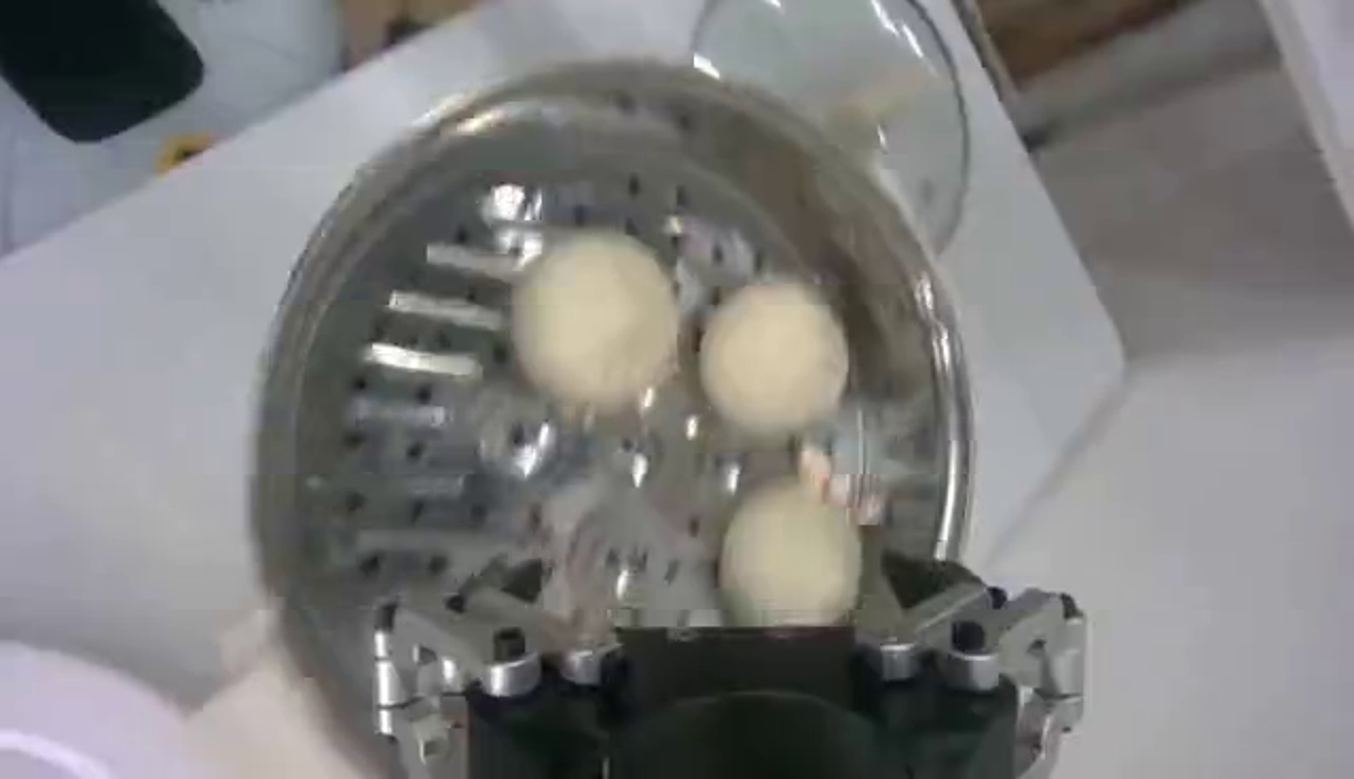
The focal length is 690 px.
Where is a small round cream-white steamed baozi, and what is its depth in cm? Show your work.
Position in the image: (595, 301)
Endpoints: (557, 246), (633, 398)
Span in the image = √((633 - 557)² + (398 - 246)²) = 170 px
True span ≈ 7.0 cm
Depth = focal length × true span / span in the image = 690 × 7.0 / 170 = 28.4 cm
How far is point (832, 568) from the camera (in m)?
0.312
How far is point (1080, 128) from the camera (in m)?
1.230
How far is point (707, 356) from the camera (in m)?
0.323
